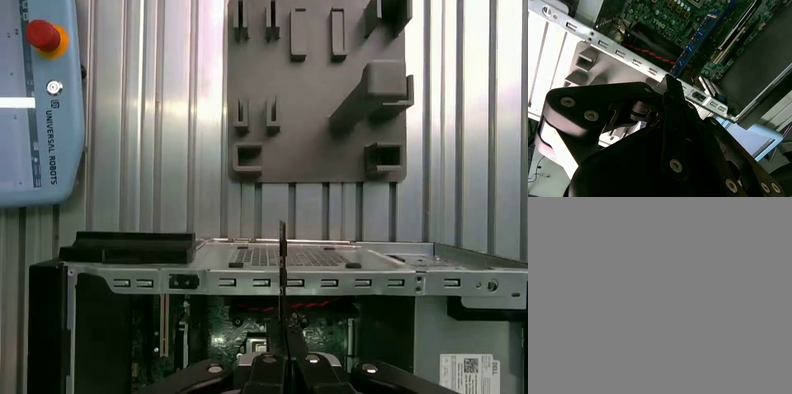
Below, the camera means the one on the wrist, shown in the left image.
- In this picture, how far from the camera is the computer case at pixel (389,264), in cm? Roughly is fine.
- about 24 cm
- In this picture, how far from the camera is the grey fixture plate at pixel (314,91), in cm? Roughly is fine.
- about 38 cm
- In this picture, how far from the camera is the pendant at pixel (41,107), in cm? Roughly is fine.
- about 34 cm
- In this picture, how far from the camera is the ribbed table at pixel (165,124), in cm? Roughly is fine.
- about 38 cm
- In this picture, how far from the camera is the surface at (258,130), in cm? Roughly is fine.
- about 38 cm
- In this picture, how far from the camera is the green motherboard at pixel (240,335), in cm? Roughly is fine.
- about 37 cm
